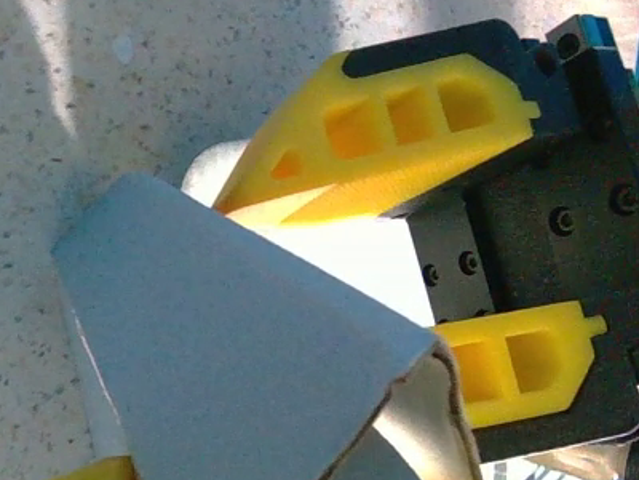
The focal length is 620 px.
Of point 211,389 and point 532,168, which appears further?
point 532,168

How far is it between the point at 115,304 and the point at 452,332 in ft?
0.201

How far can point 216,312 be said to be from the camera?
3.27 inches

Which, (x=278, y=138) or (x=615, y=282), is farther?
(x=615, y=282)

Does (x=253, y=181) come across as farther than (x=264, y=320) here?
Yes

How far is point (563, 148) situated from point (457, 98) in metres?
0.032

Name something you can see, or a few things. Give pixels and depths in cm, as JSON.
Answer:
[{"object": "paper box", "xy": [224, 399], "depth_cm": 7.0}]

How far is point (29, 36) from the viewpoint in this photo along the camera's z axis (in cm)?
15.1

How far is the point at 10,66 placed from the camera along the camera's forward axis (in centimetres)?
14.7

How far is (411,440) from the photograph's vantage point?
72mm

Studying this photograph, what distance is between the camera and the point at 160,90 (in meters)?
0.186

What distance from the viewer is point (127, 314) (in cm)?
9.9

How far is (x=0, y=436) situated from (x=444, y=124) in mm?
135

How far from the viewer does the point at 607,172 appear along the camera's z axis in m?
0.138

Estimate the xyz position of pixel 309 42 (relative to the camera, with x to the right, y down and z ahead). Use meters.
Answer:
(-0.004, -0.075, 0.242)

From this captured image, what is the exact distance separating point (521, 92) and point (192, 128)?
10.6 centimetres

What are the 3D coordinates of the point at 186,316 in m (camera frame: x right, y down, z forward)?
(-0.019, 0.011, 0.087)

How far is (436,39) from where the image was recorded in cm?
12.8
